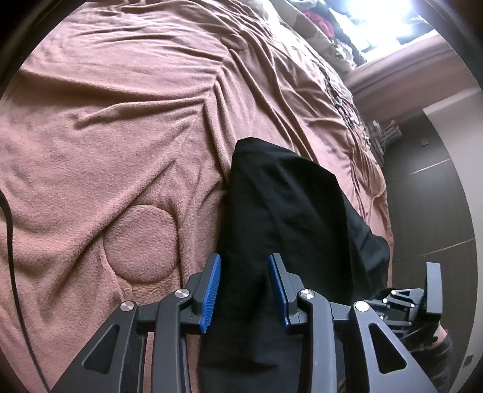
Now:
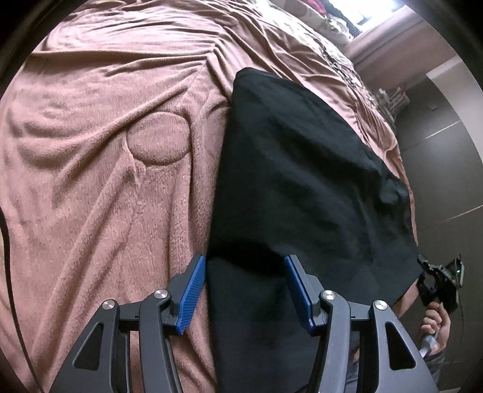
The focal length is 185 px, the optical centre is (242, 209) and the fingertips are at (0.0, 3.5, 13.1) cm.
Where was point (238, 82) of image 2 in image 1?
[239, 164]
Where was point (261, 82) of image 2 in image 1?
[265, 167]
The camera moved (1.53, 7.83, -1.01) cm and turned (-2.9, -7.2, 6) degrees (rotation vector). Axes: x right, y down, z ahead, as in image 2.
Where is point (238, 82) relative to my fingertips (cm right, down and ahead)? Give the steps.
In image 1: (239, 164)
Lens distortion: too large to triangulate
Depth ≈ 14.5 cm
Right of the camera ≈ -0.4 cm
Down from the camera ≈ -11.9 cm
From the fingertips = (right, down, depth) - fingertips = (-0.4, -11.9, 14.5) - (0.0, 3.5, 13.1) = (-0.4, -15.4, 1.4) cm
If I closed now, would that point be between the fingertips? no
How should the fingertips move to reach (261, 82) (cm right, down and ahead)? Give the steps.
In image 1: (265, 167)
Lens distortion: too large to triangulate
Depth ≈ 14.4 cm
Right of the camera ≈ 1.7 cm
Down from the camera ≈ -11.9 cm
From the fingertips = (right, down, depth) - fingertips = (1.7, -11.9, 14.4) - (0.0, 3.5, 13.1) = (1.7, -15.4, 1.3) cm
If I closed now, would that point be between the fingertips? no
